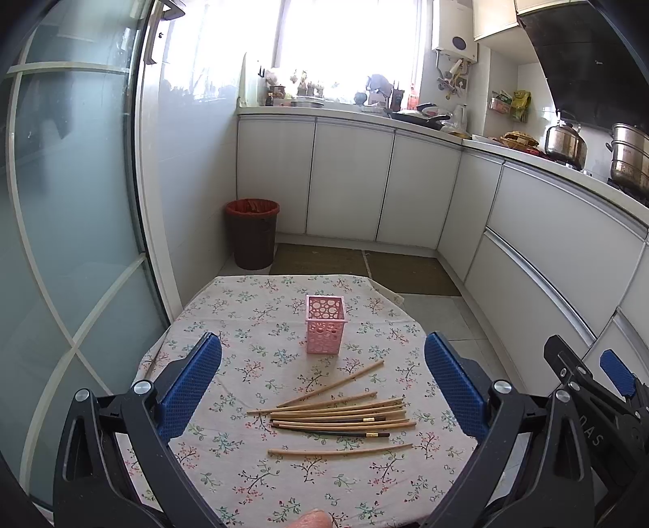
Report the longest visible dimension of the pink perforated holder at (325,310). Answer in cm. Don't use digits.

twelve centimetres

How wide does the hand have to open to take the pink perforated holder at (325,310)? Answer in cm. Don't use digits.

seven centimetres

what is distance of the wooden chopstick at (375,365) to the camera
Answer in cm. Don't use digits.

forty-eight centimetres

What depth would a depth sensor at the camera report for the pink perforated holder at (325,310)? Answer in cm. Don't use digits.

fifty-three centimetres

